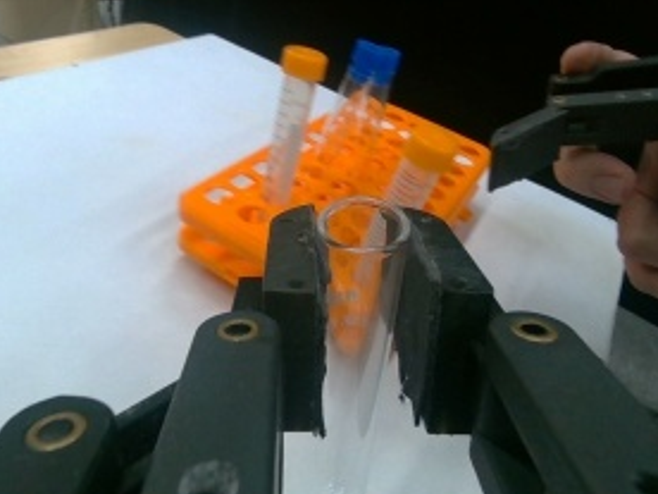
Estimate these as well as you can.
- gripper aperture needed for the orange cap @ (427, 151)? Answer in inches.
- I'd estimate 0.7 inches.
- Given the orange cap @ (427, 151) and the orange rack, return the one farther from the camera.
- The orange rack is the farther one.
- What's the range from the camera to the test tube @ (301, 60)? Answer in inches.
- 9.8 inches.
